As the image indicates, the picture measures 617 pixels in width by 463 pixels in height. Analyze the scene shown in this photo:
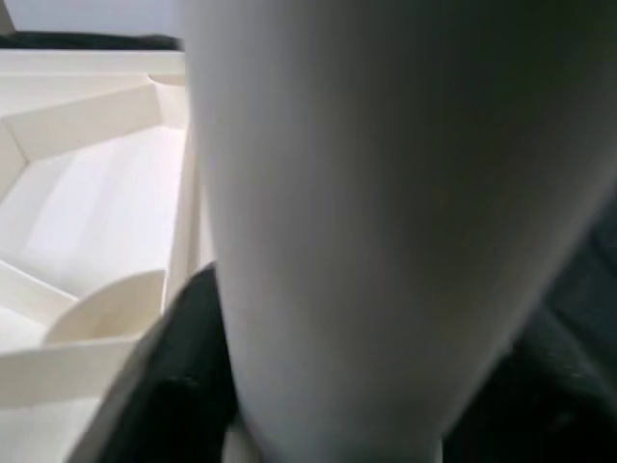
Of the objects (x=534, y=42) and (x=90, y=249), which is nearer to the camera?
(x=534, y=42)

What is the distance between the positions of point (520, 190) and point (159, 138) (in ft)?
0.778

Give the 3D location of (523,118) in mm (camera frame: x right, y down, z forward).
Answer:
(22, -11, 39)

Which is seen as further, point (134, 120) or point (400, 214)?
point (134, 120)

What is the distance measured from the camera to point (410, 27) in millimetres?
36

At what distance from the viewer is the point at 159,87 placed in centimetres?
25.1

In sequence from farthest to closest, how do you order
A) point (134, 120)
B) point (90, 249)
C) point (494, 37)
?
point (134, 120) > point (90, 249) > point (494, 37)

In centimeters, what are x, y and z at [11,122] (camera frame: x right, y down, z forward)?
(-16.0, -5.8, 20.9)

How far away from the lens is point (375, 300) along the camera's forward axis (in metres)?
0.051

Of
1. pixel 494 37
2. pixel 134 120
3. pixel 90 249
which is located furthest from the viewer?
pixel 134 120

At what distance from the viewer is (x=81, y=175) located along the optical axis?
0.685ft

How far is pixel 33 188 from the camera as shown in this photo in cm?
19.5

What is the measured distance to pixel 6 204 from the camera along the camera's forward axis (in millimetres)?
181

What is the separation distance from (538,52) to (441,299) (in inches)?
1.19

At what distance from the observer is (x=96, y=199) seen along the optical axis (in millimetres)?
194

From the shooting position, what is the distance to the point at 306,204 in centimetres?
4.7

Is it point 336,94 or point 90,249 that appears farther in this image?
point 90,249

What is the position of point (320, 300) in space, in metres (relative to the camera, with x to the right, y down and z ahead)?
(0.002, 0.010, 0.053)

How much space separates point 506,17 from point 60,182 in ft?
0.730

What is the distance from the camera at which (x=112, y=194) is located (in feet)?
0.650

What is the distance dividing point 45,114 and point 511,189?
0.824ft
